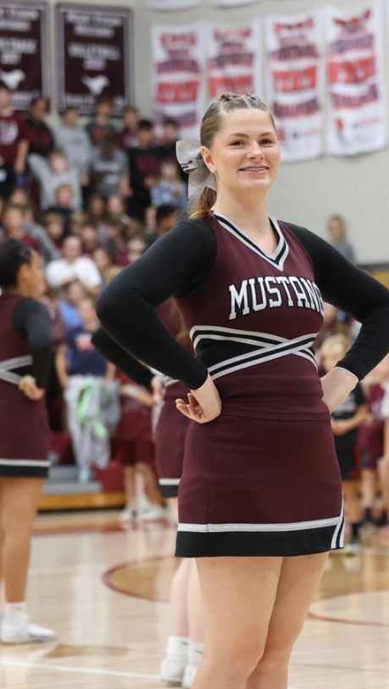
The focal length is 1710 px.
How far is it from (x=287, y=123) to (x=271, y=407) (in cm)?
1698

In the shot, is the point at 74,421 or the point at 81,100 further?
the point at 81,100

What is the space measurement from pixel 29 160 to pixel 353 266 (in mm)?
16250

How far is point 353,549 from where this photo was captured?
1290cm

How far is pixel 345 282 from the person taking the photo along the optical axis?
173 inches

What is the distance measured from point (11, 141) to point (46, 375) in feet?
42.1

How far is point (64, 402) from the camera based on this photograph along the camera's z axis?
58.2 ft

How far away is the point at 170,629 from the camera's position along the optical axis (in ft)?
25.5

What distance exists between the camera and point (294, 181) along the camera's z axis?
20.7 metres

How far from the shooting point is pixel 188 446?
4116 mm

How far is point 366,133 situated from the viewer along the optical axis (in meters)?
19.7

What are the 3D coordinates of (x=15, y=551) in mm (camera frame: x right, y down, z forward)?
(-853, 990, 8205)

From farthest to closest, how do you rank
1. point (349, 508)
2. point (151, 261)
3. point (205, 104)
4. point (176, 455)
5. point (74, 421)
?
point (205, 104), point (74, 421), point (349, 508), point (176, 455), point (151, 261)

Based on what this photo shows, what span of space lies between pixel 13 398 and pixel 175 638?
1.69m

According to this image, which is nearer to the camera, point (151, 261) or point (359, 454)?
point (151, 261)

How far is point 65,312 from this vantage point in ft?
57.5

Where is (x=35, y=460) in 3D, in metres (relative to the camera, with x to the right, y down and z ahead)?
(-0.76, 0.55, 8.13)

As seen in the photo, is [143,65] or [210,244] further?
[143,65]

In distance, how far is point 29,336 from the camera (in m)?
8.05

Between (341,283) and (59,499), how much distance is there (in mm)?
13102

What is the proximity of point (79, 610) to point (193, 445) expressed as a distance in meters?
5.66

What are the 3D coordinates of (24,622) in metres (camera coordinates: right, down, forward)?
(-0.82, 1.34, 8.32)

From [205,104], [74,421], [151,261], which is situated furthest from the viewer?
[205,104]
